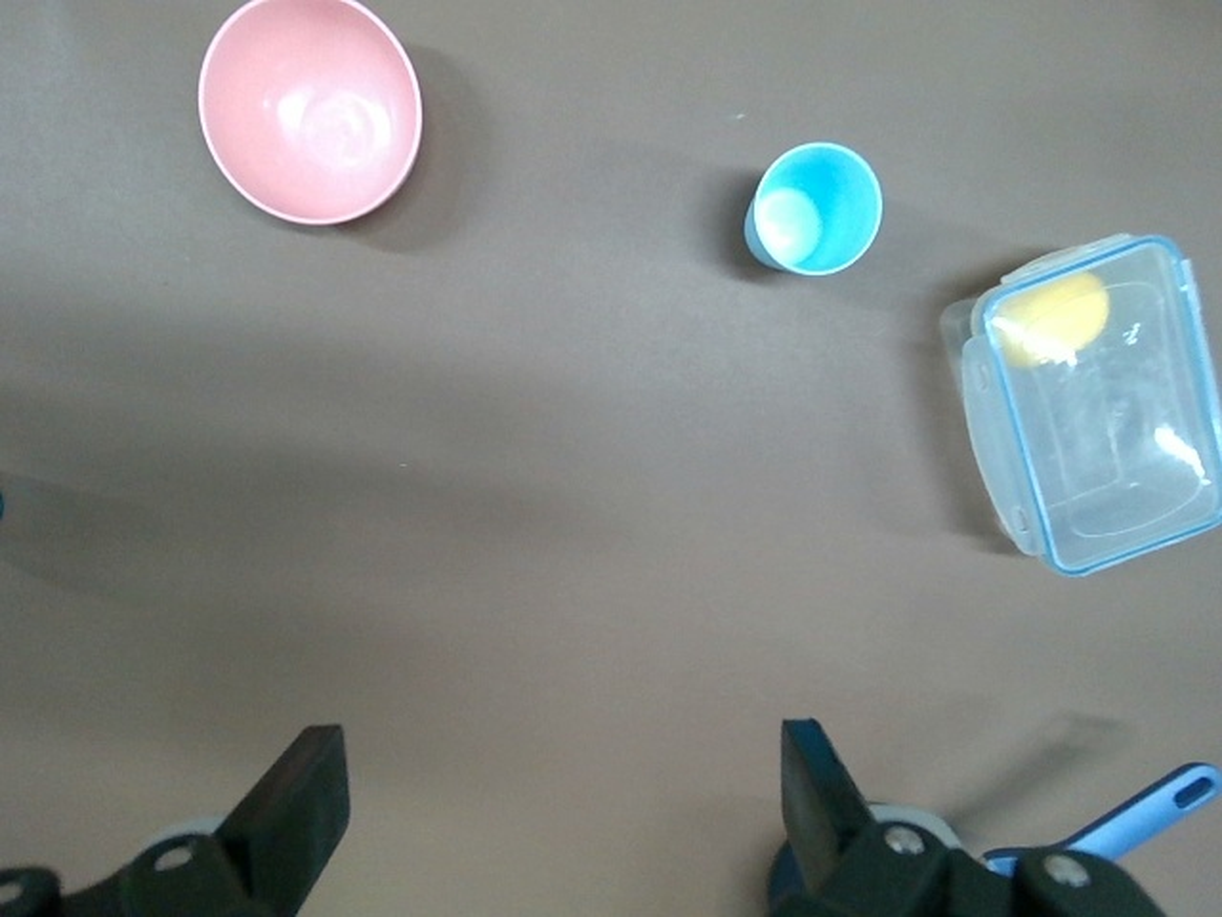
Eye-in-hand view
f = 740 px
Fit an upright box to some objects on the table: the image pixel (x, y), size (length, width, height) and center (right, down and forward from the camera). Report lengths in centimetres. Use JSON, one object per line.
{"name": "blue cup", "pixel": [818, 207], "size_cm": [8.1, 7.6, 6.8], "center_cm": [12.4, -16.1, 48.3]}

